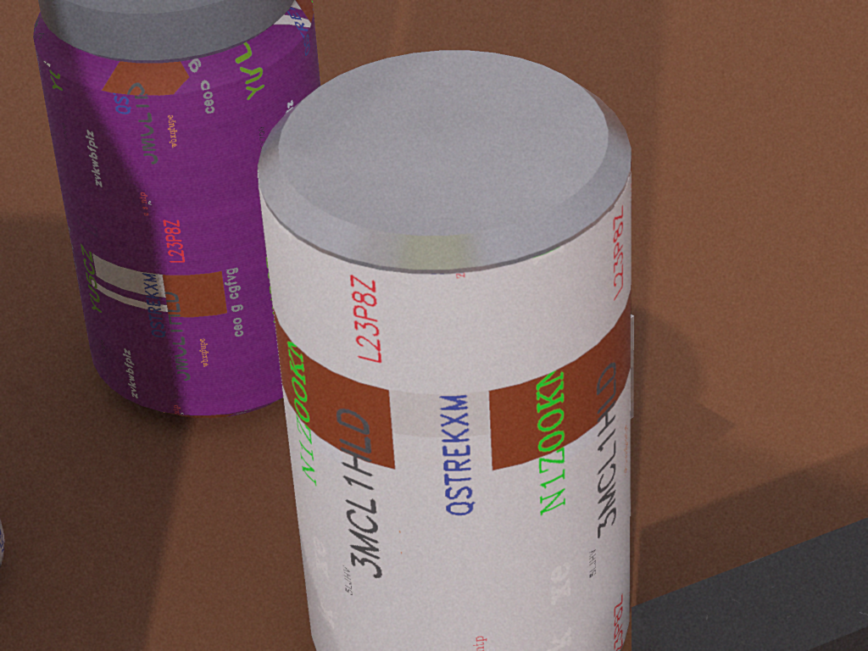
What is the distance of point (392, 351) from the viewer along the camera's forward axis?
398 mm

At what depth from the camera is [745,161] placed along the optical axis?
611 mm

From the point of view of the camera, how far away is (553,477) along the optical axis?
0.420 meters

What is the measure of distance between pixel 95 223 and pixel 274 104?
0.050m

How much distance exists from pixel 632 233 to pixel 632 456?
0.084 meters

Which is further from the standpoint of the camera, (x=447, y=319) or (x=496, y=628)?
(x=496, y=628)

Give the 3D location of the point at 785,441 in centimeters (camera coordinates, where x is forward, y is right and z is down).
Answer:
(52.4, 7.9, 2.6)

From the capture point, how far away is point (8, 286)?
0.584 meters

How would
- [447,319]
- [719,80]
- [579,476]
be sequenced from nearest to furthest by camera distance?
[447,319], [579,476], [719,80]

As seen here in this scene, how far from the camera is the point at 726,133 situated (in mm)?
621

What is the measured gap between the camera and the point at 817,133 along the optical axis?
61.9 centimetres

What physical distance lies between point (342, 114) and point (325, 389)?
0.049 m

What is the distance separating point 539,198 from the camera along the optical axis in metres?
0.392

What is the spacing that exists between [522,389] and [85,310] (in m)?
0.164

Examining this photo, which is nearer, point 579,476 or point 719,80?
point 579,476

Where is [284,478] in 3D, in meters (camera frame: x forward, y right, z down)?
(0.523, -0.034, 0.034)

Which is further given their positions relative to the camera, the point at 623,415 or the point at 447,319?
the point at 623,415

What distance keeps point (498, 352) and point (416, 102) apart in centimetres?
5.1

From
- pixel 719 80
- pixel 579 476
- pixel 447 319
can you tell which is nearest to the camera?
pixel 447 319

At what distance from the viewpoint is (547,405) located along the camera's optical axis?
1.342 ft

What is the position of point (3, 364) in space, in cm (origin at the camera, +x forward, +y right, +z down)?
(55.9, -10.4, 0.9)

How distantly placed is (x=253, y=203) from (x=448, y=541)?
0.357ft

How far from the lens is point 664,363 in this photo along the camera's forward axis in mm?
548
